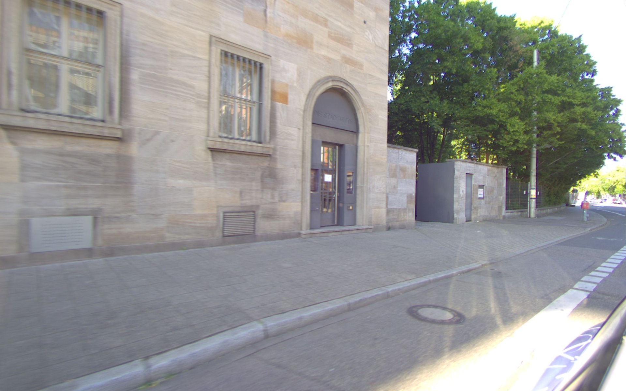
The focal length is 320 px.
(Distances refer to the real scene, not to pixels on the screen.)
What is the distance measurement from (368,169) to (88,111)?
7.67m

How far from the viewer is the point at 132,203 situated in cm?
621

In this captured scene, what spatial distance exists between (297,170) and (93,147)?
184 inches

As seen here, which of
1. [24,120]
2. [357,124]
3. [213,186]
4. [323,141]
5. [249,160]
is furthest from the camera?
[357,124]

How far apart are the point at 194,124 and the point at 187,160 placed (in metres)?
0.77

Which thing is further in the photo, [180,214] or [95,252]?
[180,214]

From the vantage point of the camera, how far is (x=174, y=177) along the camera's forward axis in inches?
264

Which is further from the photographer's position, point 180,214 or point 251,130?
point 251,130

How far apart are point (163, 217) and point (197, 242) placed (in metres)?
0.88

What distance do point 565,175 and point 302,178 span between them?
4113cm

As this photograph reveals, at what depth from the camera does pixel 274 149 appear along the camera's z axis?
329 inches

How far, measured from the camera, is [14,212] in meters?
5.11

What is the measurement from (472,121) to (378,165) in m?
10.2

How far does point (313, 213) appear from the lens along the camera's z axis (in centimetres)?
945

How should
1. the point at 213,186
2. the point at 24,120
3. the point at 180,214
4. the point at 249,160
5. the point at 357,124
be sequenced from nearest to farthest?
the point at 24,120 → the point at 180,214 → the point at 213,186 → the point at 249,160 → the point at 357,124

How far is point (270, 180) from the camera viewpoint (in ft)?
27.1

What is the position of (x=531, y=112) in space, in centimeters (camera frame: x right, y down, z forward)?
(1385, -473, 2010)

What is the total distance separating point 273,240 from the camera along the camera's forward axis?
7970mm

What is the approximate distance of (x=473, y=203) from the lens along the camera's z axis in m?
17.2

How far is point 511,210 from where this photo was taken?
19.9 metres

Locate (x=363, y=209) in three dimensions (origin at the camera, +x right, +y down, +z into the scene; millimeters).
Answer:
(1807, 557, 10655)

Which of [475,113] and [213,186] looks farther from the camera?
[475,113]

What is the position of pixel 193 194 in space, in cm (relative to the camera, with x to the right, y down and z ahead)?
(-248, 6, 696)
